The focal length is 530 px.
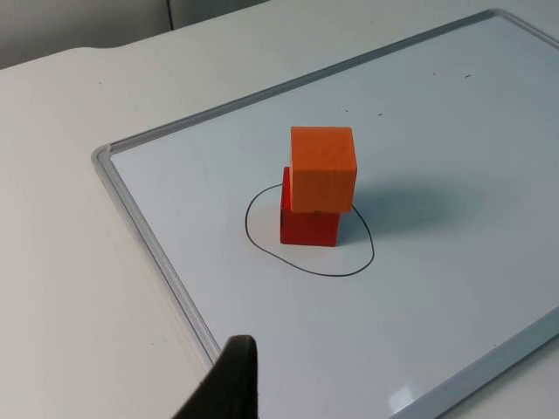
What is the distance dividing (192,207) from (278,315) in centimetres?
14.5

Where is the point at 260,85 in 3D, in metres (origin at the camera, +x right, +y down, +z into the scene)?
(-0.026, -0.162, 0.652)

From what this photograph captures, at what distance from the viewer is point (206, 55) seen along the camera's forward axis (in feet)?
2.29

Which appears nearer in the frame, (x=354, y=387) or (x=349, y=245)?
(x=354, y=387)

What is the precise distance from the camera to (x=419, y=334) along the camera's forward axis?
0.42m

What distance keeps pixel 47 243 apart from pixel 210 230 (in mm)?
147

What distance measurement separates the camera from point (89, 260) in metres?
0.48

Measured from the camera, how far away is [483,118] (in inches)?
23.57

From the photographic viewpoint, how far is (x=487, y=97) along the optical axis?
624 millimetres

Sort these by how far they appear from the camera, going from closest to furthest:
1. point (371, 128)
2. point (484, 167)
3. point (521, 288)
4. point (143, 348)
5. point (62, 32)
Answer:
point (143, 348), point (521, 288), point (484, 167), point (371, 128), point (62, 32)

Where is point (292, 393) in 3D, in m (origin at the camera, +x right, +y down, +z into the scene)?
(0.007, 0.126, 0.390)

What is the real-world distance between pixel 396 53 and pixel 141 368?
1.631ft

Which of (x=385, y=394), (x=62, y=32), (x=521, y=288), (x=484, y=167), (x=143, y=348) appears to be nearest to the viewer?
(x=385, y=394)

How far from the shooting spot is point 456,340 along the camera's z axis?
1.366 feet

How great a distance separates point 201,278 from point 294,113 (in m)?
0.24

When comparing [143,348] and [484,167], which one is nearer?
[143,348]

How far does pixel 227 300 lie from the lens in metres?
0.44

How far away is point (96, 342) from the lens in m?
0.42

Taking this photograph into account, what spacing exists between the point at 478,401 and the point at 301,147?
8.87 inches

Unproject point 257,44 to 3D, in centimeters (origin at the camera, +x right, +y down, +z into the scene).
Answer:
(-3.3, -23.1, 71.5)

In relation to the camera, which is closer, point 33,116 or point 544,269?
point 544,269

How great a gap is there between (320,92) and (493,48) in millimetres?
245

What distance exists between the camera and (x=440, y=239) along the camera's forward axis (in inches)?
19.01
